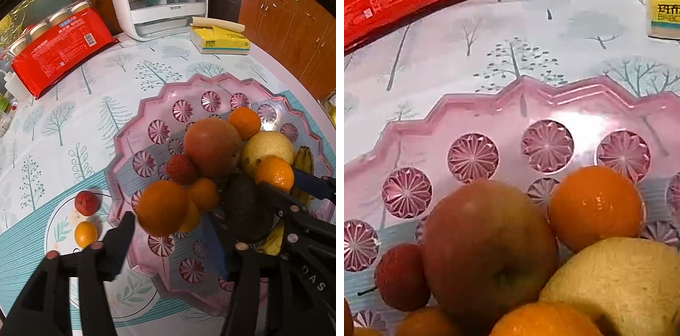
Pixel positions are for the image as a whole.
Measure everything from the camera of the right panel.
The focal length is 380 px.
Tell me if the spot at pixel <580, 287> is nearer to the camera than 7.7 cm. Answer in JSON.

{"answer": false}

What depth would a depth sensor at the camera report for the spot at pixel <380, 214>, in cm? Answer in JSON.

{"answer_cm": 20.9}

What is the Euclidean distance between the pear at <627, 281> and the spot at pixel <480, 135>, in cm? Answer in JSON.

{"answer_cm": 12.6}

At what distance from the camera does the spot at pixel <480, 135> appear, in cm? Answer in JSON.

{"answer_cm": 21.9}

